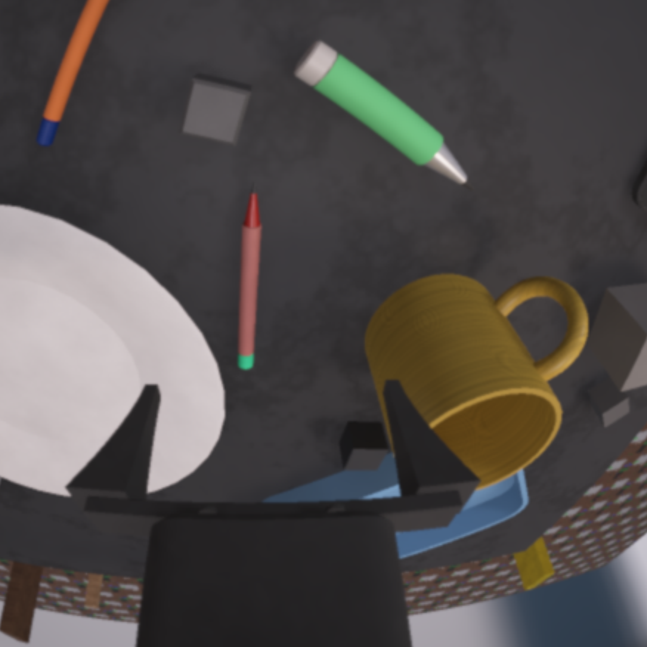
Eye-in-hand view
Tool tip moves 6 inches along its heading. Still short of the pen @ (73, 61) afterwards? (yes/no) No.
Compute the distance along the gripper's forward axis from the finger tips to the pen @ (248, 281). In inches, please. 3
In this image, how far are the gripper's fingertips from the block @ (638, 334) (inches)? 9
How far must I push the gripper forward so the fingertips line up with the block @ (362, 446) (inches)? 2
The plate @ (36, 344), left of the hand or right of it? left
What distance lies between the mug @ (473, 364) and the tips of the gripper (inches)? 3
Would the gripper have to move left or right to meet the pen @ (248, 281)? left
